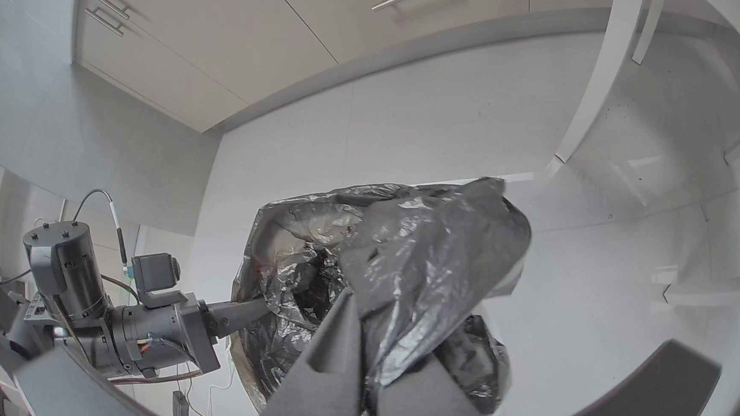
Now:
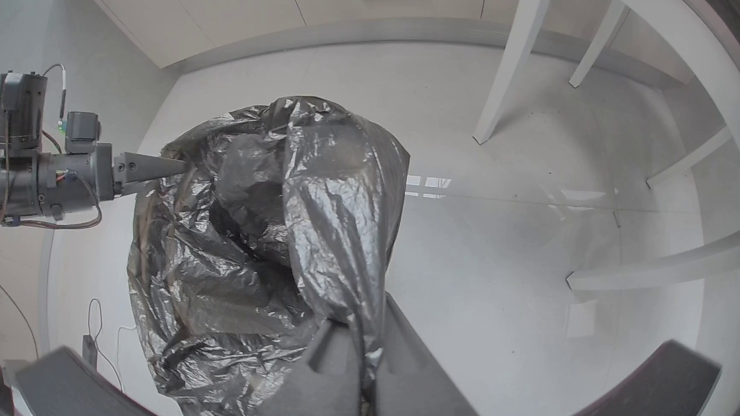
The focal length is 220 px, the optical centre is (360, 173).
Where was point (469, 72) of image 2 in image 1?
[529, 75]
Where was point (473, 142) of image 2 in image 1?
[557, 161]
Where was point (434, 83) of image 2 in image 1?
[495, 96]
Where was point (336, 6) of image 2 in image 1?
[367, 36]
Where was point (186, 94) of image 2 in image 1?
[234, 153]
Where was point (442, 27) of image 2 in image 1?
[487, 29]
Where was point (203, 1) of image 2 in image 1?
[225, 64]
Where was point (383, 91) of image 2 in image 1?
[442, 119]
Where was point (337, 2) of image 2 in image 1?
[367, 32]
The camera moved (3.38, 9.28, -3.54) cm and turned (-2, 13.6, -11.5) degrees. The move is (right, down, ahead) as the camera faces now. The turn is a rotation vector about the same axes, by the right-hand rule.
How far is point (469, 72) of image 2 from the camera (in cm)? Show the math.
In image 1: (529, 75)
Lens distortion: too large to triangulate
Depth by eye ≈ 49.8 cm
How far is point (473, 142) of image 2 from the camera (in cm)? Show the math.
In image 1: (557, 161)
Lens distortion: too large to triangulate
Depth by eye ≈ 42.5 cm
